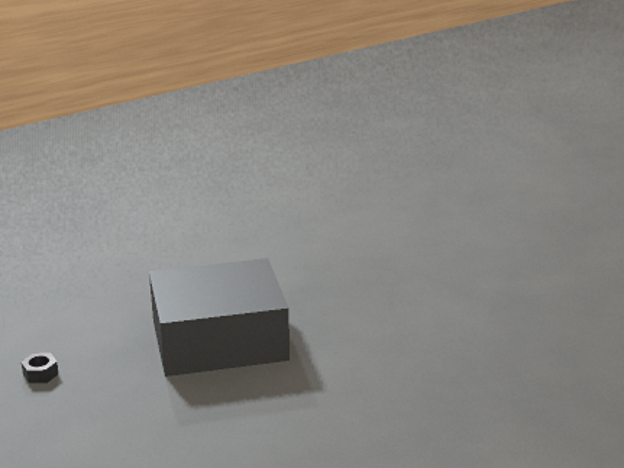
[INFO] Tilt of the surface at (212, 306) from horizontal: 0°
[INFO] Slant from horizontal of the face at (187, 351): 90°
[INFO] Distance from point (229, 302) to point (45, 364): 8 cm
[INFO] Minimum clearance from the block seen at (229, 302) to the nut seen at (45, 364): 4 cm
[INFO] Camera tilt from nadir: 63°
